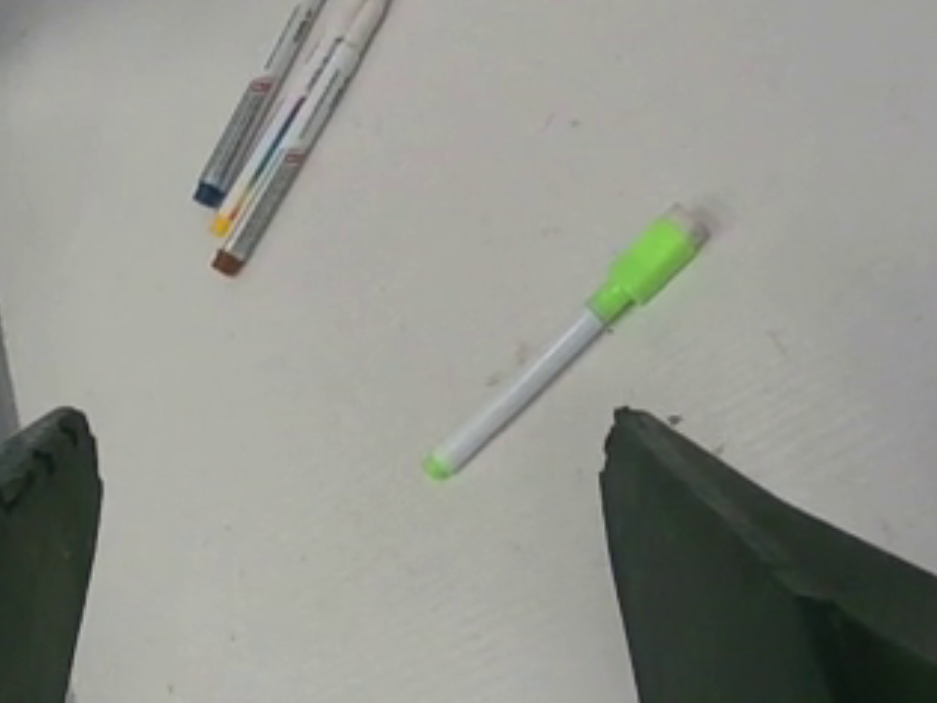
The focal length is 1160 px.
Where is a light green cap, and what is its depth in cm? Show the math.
Location: (665, 247)
Edge pixels: (598, 316), (696, 218)
Size in pixels = sqrt((696 - 598)^2 + (316 - 218)^2) = 139 px
Physical size ≈ 4.1 cm
Distance from the camera = focal length * physical size / size in pixels = 1160 * 4.1 / 139 = 34.2 cm
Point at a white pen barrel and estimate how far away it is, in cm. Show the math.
Location: (585, 333)
Edge pixels: (442, 465), (598, 319)
Size in pixels = sqrt((598 - 442)^2 + (465 - 319)^2) = 214 px
Physical size ≈ 6.6 cm
Distance from the camera = focal length * physical size / size in pixels = 1160 * 6.6 / 214 = 35.8 cm
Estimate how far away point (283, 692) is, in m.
0.368
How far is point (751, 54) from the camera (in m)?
0.365
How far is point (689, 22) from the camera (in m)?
0.381
